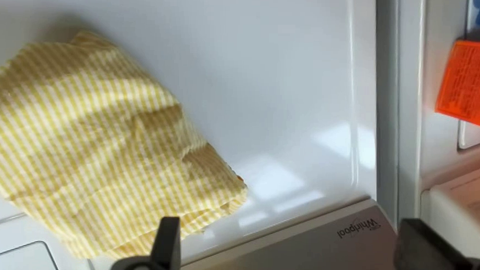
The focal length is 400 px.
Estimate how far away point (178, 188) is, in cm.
40.2
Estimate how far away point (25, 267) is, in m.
0.47
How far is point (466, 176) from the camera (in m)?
0.62
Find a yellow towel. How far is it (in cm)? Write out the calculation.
Position in the image: (74, 133)
Opposite edges: (43, 223), (162, 87)
Apparent size = √((162 − 43)² + (223 − 87)²) = 181 px
Real size ≈ 17.5 cm
Distance from the camera = focal length × real size / apparent size = 400 × 17.5 / 181 = 38.7 cm
